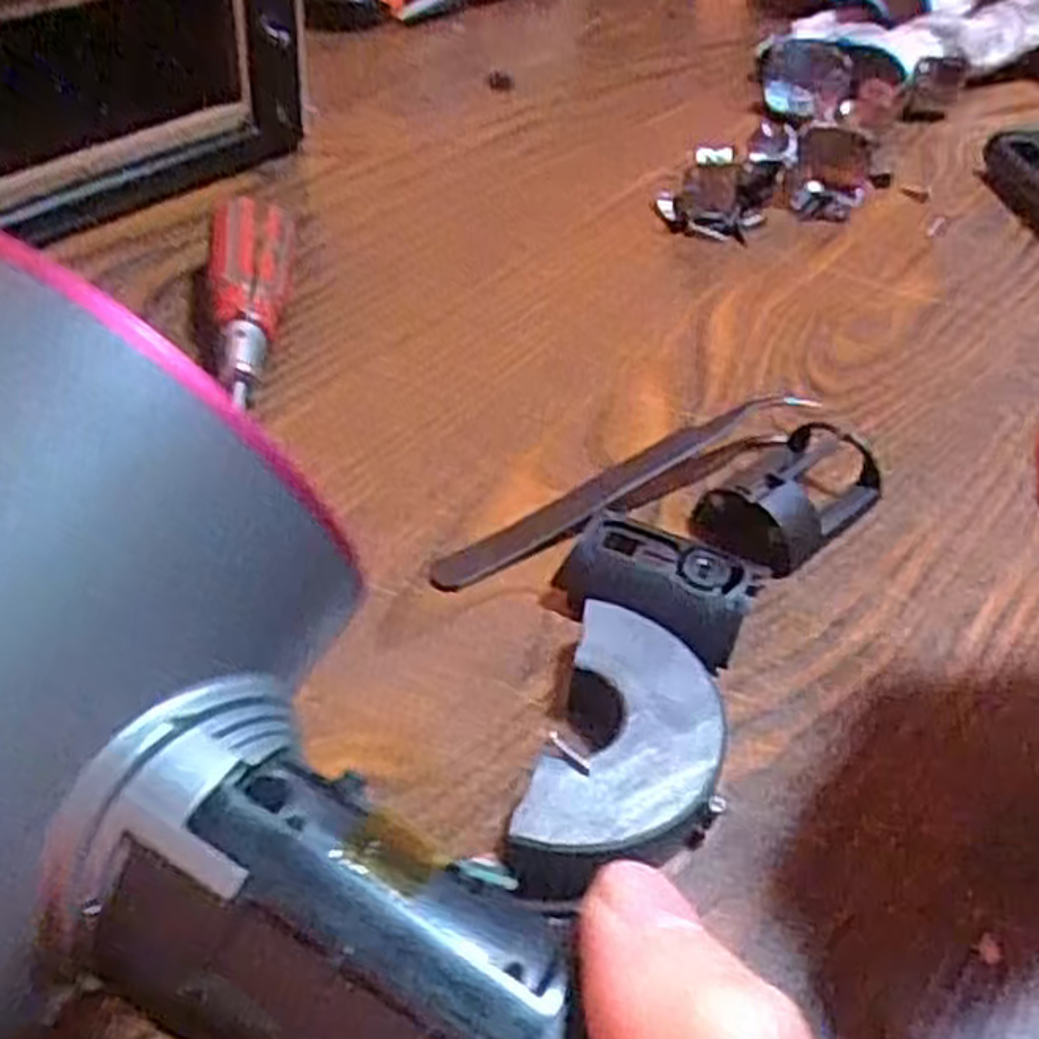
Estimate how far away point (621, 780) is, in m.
0.20
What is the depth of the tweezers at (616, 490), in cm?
27.7
